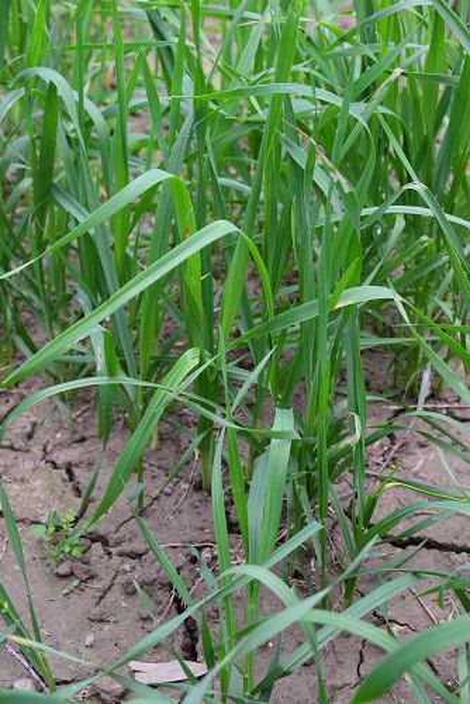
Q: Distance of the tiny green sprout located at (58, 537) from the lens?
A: 50.7 inches
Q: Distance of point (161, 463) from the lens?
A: 53.4 inches
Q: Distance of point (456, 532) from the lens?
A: 50.5 inches
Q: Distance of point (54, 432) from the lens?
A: 55.2 inches
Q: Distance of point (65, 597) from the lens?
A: 48.9 inches
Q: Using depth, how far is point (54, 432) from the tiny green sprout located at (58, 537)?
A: 5.5 inches
